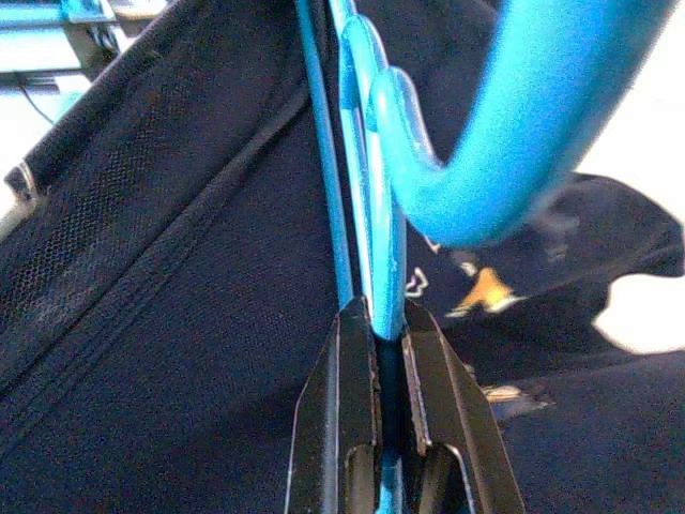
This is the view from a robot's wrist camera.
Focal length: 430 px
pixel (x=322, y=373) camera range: 76 millimetres.
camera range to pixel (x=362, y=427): 66 millimetres.
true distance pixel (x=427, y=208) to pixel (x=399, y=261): 15 millimetres.
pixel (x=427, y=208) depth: 61 millimetres.
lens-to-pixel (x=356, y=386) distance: 72 millimetres.
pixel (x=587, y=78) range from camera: 60 millimetres.
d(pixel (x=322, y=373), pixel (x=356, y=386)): 7 millimetres.
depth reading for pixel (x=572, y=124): 67 millimetres.
